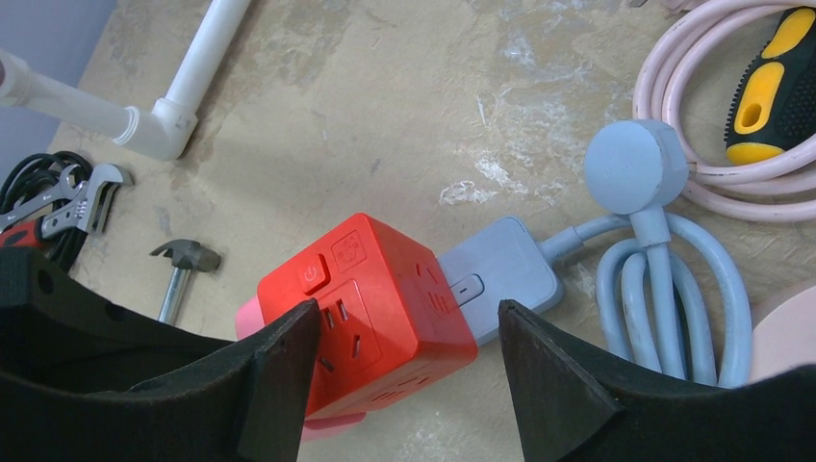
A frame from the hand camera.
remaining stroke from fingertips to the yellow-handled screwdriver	5.2 centimetres
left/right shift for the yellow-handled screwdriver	13.2 centimetres to the right
